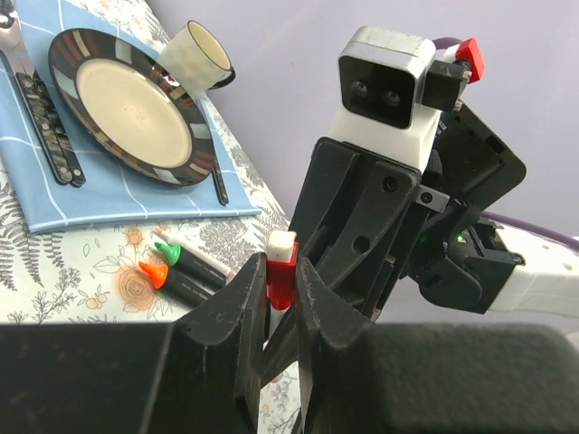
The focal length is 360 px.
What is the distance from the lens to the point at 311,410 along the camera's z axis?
0.229 feet

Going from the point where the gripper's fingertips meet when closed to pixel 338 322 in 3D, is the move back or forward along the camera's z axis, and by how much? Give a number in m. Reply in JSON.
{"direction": "back", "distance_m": 0.071}

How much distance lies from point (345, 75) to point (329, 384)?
0.16m

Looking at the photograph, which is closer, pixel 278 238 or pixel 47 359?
pixel 47 359

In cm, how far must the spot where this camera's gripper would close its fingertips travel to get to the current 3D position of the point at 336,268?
3.2

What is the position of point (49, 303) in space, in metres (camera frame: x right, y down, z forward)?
(-0.175, 0.062, 0.264)

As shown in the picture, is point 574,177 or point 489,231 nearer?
point 489,231

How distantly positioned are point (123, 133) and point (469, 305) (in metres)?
0.38

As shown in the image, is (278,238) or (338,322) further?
(278,238)

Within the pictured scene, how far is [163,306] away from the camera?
0.34 metres

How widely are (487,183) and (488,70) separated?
38.9 centimetres

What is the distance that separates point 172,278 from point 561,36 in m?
0.59

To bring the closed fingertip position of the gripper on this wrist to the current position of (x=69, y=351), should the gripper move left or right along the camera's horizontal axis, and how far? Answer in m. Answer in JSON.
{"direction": "left", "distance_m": 0.018}

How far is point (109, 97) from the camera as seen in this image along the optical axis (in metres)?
0.41

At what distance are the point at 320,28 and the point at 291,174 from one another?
253 mm

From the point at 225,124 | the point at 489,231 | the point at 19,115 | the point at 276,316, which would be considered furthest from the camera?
the point at 225,124

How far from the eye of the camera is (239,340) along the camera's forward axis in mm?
65

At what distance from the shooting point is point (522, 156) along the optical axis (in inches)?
21.21

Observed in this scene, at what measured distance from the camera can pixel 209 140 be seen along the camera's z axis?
506 millimetres

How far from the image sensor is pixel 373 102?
177mm

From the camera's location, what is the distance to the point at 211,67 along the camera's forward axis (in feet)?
1.74

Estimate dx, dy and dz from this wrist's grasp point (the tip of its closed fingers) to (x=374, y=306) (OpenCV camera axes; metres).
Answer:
(0.053, 0.031, 0.049)

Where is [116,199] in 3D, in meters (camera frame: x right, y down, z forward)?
(-0.162, -0.020, 0.345)

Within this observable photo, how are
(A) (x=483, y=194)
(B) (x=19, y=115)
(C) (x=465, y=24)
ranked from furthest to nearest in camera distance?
1. (C) (x=465, y=24)
2. (B) (x=19, y=115)
3. (A) (x=483, y=194)

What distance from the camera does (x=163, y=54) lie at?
50.7cm

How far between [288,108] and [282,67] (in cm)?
7.0

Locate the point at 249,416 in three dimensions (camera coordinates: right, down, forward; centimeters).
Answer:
(-0.7, 4.3, 7.7)
